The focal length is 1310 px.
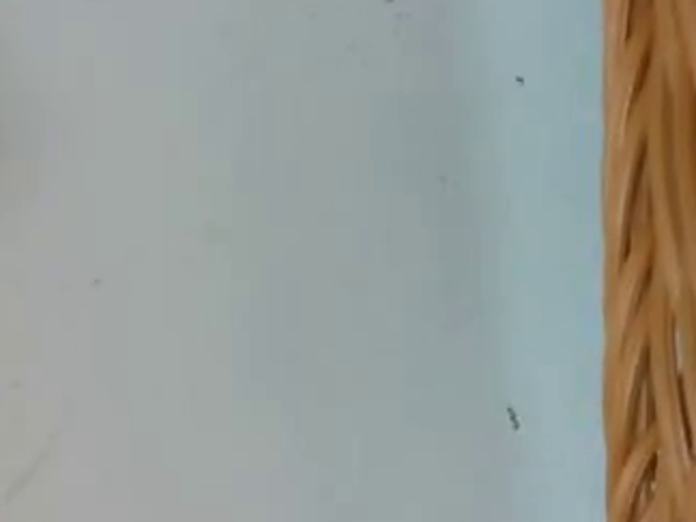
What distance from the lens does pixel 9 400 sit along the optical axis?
29.1 cm

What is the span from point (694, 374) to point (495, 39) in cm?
26.7

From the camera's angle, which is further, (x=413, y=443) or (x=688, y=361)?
(x=413, y=443)

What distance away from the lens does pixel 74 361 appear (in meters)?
0.300

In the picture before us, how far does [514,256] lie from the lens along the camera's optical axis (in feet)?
1.237

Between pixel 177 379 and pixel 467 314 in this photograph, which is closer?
pixel 177 379

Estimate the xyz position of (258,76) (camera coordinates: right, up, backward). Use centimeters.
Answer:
(-2.2, 4.6, -34.2)

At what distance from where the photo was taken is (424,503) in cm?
34.4

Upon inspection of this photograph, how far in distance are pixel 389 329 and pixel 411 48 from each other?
0.080 metres

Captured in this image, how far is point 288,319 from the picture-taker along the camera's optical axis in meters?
0.332

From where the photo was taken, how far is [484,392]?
0.362 m

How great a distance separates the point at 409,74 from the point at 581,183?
67mm

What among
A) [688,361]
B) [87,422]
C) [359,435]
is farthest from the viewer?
[359,435]

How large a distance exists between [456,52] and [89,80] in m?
0.112

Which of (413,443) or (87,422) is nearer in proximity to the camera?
(87,422)

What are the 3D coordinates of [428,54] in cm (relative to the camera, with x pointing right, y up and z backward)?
(2.3, 5.8, -37.4)

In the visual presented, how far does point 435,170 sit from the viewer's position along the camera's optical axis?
0.367m

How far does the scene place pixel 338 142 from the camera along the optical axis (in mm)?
351

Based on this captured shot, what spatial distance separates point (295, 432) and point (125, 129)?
83 mm

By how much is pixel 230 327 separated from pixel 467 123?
0.099 m

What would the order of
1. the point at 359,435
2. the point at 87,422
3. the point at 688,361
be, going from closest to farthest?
the point at 688,361
the point at 87,422
the point at 359,435

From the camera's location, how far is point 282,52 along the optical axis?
34.7 centimetres

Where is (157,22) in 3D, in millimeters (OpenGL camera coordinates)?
(-45, 57, -329)
